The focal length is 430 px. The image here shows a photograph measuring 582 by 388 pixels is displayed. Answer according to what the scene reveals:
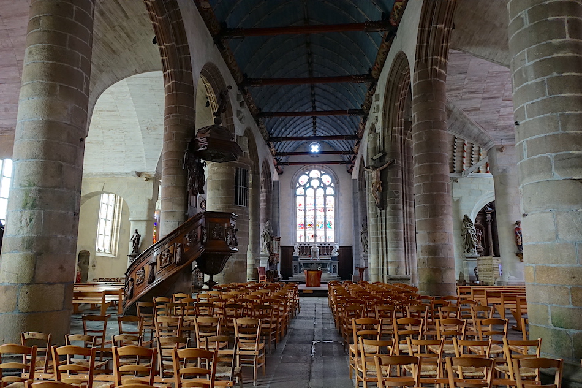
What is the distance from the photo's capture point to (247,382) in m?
4.51

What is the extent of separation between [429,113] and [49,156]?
6.90 meters

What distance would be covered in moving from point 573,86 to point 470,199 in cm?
1686

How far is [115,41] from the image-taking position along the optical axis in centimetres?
1073

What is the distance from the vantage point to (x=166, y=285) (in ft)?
26.9

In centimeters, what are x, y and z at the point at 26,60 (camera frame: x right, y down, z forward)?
(-320, -161, 525)

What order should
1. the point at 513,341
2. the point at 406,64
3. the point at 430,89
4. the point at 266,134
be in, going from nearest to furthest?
the point at 513,341
the point at 430,89
the point at 406,64
the point at 266,134

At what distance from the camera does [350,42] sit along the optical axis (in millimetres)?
16000

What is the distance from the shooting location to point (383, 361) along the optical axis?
283 centimetres

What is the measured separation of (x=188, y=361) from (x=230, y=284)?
550 cm

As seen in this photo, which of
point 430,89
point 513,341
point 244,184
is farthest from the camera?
point 244,184

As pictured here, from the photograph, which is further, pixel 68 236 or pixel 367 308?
pixel 367 308

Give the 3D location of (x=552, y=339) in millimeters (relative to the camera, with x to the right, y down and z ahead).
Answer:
(2562, 1424, 4262)

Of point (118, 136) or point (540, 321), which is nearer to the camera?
point (540, 321)

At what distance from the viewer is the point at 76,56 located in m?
5.42

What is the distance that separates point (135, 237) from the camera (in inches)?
661

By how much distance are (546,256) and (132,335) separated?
4.12 metres

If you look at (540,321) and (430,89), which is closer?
(540,321)

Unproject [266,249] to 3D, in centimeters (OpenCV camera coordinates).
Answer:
(-128, 294, 2292)

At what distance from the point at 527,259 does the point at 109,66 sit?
10.3 metres

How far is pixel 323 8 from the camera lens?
15.1m

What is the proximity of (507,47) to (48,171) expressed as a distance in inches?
410

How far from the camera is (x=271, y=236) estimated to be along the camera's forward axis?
80.0 feet
